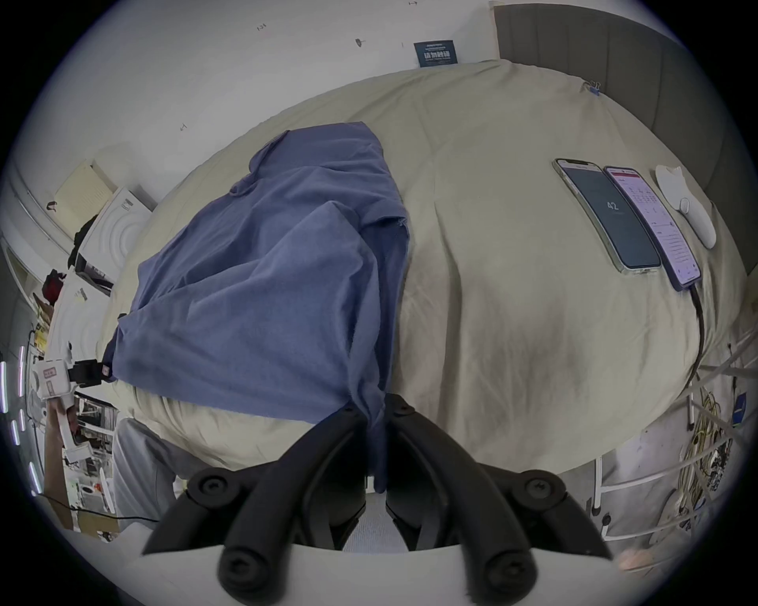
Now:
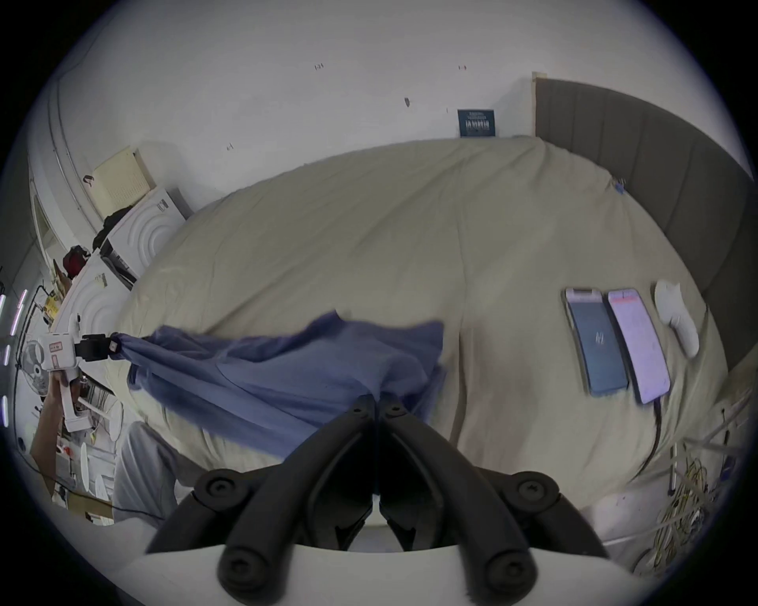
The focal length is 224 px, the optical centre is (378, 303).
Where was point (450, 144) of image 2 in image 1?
[408, 72]
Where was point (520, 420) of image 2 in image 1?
[544, 299]
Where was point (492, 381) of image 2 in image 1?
[492, 250]
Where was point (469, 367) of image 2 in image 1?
[455, 238]
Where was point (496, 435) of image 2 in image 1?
[515, 324]
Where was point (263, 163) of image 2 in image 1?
[218, 134]
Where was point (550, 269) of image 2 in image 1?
[534, 142]
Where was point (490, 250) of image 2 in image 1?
[459, 131]
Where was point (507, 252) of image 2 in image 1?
[479, 131]
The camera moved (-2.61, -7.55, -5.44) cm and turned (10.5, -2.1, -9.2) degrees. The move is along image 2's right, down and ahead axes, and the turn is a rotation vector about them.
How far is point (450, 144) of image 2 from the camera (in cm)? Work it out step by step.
Same point in image 1: (408, 72)
Lens distortion: too large to triangulate
Estimated depth: about 65.9 cm
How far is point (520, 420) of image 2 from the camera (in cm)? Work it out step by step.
Same point in image 1: (544, 299)
Lens distortion: too large to triangulate
Estimated depth: about 16.7 cm
